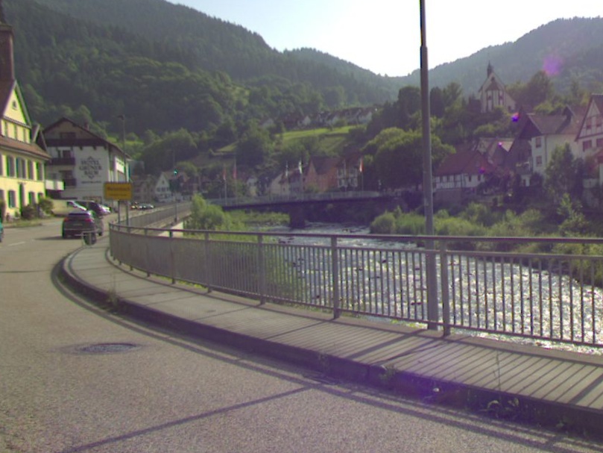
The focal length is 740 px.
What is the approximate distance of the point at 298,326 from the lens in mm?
10516

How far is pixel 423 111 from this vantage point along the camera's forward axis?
9.51m

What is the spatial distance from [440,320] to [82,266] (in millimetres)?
18786

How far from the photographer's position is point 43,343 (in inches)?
434

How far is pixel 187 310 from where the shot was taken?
13.1 meters

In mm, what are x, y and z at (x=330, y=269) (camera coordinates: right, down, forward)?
(450, 596, 10784)

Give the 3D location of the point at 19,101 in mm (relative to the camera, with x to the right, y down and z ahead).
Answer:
(-27831, -12260, 81607)

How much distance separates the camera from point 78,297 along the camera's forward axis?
18.1m

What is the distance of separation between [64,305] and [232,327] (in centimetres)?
672

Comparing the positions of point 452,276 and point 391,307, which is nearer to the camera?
point 452,276

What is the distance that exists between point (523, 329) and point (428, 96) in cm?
324

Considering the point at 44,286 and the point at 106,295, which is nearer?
the point at 106,295

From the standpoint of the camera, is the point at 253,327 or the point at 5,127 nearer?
the point at 253,327

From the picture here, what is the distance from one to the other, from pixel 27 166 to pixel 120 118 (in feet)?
156

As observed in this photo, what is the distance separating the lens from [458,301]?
862 cm

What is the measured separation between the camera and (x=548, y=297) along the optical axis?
24.6 feet

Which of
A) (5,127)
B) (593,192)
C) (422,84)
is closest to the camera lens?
(422,84)

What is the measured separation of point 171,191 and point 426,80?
218 ft

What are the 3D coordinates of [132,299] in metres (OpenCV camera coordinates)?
(-3.13, 1.36, 15.11)

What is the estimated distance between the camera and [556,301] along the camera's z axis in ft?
25.2

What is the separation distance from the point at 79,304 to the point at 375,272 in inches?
336

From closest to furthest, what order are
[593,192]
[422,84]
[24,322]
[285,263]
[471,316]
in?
[471,316] → [422,84] → [285,263] → [24,322] → [593,192]

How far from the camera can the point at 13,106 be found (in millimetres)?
80158
